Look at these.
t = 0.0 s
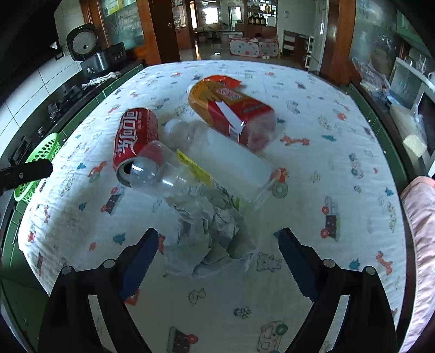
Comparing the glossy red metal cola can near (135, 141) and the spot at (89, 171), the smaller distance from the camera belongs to the glossy red metal cola can near (135, 141).
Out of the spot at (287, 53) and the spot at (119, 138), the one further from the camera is the spot at (287, 53).
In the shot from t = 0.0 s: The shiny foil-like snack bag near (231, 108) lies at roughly 18.5 cm from the camera.
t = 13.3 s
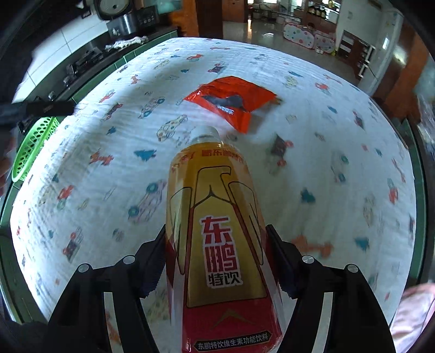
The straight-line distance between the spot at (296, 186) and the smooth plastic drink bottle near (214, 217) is 11.6 cm.
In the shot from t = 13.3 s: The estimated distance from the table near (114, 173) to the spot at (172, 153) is 8.2 cm.
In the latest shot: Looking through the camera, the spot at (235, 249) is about 7.8 cm away.
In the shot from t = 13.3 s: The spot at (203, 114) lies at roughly 21.4 cm from the camera.
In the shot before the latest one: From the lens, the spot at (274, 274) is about 14.3 cm away.
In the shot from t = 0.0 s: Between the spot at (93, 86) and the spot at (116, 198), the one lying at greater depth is the spot at (93, 86).
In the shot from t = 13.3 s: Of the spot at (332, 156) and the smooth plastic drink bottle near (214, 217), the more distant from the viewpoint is the spot at (332, 156).
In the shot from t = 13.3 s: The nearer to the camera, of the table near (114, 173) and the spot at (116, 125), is the table near (114, 173).
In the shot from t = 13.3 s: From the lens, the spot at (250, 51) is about 30.7 cm away.
